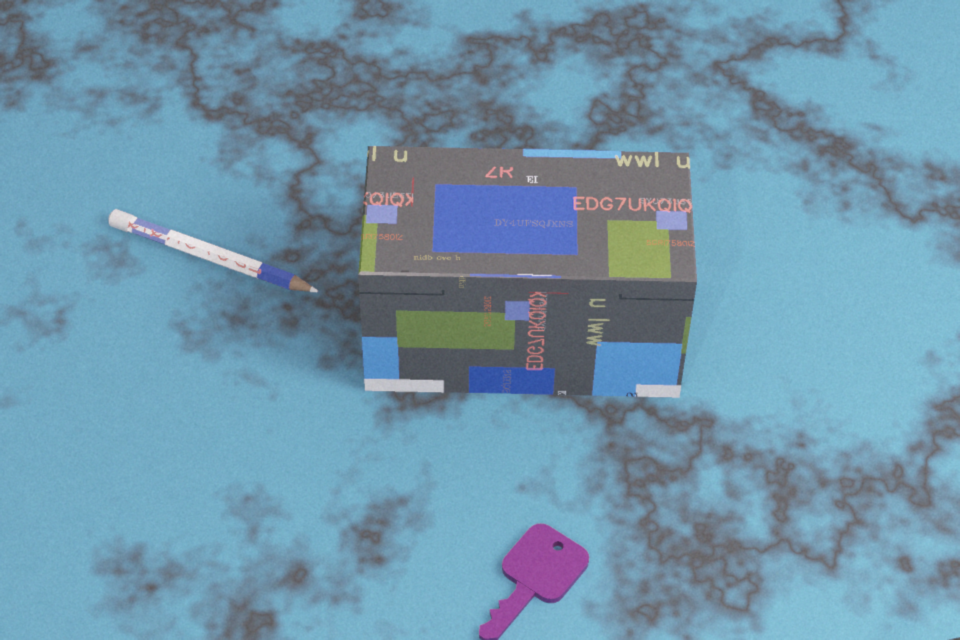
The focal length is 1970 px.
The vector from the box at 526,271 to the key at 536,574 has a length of 0.107 m.
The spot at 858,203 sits 0.810 m from the camera.
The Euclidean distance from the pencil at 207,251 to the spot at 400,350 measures 0.103 m.
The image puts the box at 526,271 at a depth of 0.694 m.
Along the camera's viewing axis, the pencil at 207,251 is 0.782 m out.
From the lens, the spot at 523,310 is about 0.707 m away.
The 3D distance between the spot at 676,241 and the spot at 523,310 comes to 0.060 m.
